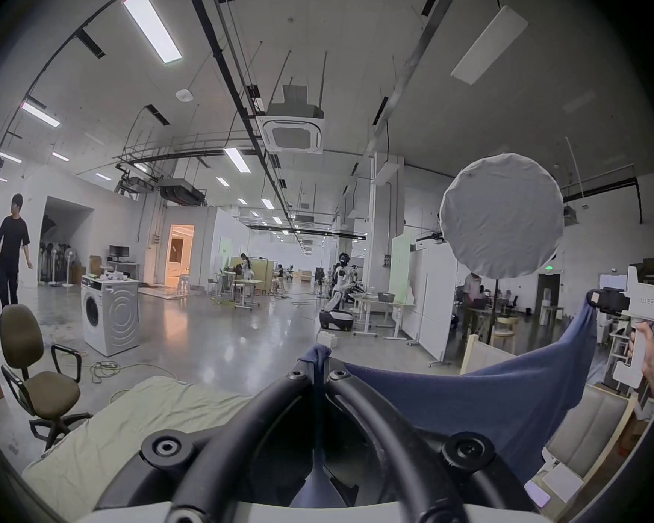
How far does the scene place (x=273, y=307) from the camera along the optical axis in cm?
589.5

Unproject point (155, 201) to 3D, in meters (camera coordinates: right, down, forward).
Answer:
(-5.748, -2.100, 5.524)

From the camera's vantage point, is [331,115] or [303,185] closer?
[331,115]

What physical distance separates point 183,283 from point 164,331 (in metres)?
3.46

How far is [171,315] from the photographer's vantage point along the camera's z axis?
3555 mm

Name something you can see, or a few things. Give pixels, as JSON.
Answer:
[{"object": "washing machine", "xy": [109, 314]}, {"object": "brown office chair", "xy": [53, 395]}, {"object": "shirt", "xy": [483, 399]}]

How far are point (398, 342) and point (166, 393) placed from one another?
3.73 m

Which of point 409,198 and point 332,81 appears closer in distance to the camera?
point 332,81

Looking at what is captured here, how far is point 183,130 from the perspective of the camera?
4798 millimetres

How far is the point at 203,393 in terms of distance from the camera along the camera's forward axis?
0.88 m

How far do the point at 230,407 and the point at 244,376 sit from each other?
1.30 meters

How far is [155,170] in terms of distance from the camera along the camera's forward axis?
5079 millimetres

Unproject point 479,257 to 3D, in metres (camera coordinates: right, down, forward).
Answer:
(1.002, -0.030, 1.184)

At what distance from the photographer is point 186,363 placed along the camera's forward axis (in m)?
1.89

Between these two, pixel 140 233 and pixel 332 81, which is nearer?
pixel 332 81

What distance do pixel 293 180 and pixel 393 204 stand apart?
4.11m

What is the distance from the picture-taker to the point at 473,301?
12.060 feet

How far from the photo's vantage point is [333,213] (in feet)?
27.09
